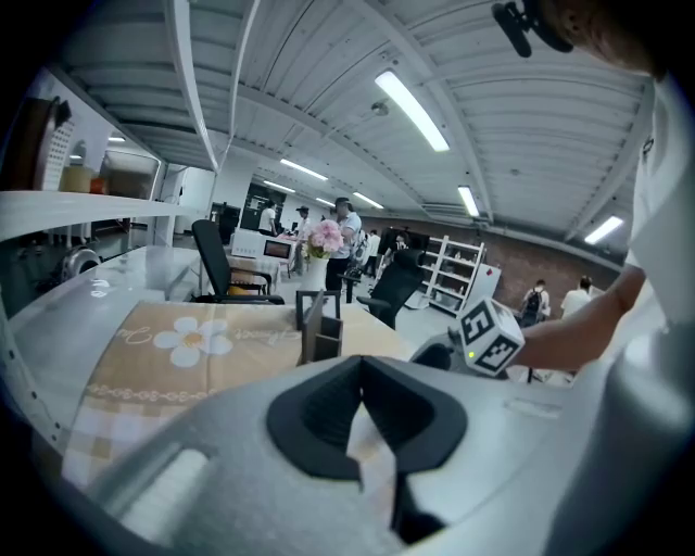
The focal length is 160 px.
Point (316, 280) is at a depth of 521 mm.
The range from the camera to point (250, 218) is 4319 mm.
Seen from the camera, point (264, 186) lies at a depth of 4282 mm.
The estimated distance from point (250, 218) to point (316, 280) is 5160 mm.
